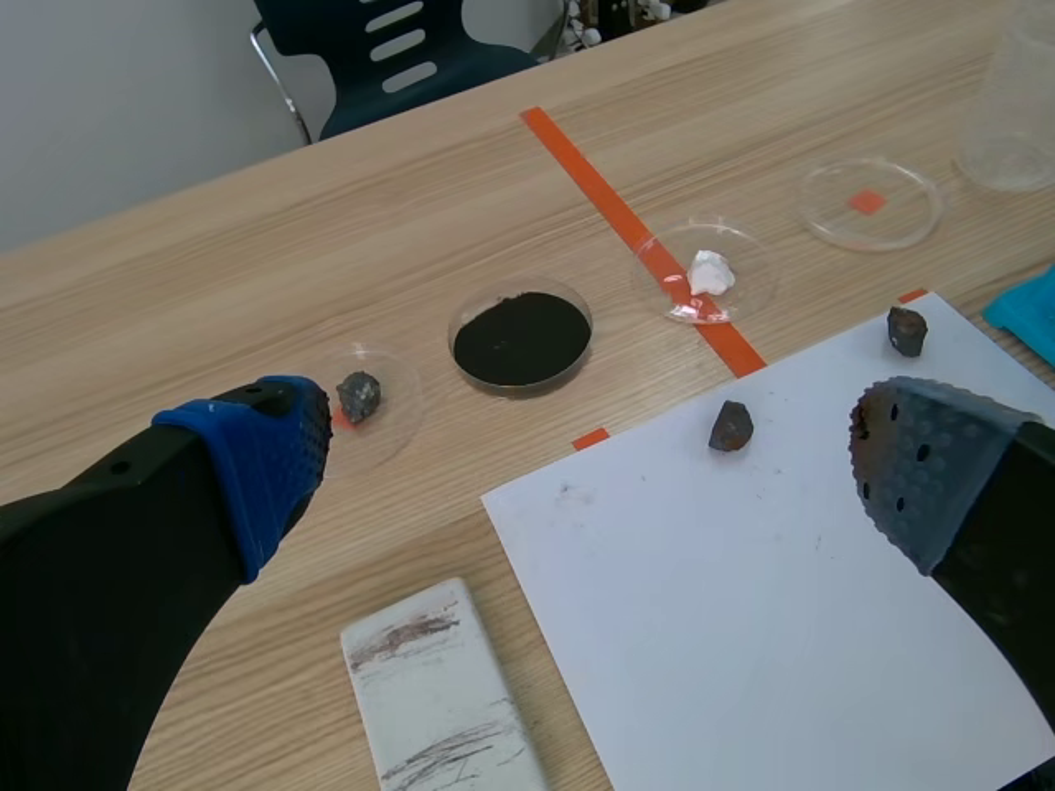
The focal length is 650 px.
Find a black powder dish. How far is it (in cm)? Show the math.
Pixel: (521, 336)
Edges: (450, 336), (590, 336)
Span in the image = 590 - 450 = 140 px
Physical span ~ 8.9 cm
Depth = focal length * physical span / span in the image = 650 * 8.9 / 140 = 41.3 cm
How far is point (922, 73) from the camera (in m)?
0.518
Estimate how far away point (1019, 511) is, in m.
0.078
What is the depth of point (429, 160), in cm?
53.0
